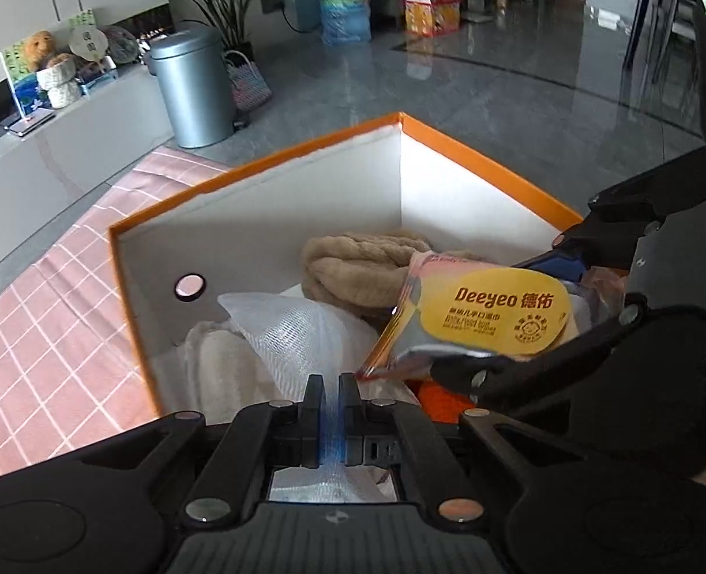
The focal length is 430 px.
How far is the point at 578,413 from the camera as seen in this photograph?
8.8 centimetres

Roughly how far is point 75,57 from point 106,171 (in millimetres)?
451

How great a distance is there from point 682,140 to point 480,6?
2231 mm

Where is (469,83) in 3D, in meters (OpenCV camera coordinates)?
(0.516, -0.887, 1.695)

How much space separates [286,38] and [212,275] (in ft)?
7.32

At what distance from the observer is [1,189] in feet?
3.20

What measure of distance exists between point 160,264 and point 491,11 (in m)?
3.71

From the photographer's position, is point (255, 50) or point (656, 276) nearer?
point (656, 276)

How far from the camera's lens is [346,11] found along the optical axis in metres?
1.98

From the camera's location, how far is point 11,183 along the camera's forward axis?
3.280 feet

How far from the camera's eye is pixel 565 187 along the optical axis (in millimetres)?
1137

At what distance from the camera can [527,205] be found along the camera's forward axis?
232 mm

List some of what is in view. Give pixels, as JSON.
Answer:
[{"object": "clear plastic pouch", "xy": [294, 335]}]

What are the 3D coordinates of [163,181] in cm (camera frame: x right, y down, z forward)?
(-21.9, -12.3, 45.7)

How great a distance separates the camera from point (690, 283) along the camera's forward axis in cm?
8.8

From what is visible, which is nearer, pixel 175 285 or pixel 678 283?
pixel 678 283

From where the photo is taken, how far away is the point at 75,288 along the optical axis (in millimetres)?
341

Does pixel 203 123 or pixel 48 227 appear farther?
pixel 203 123
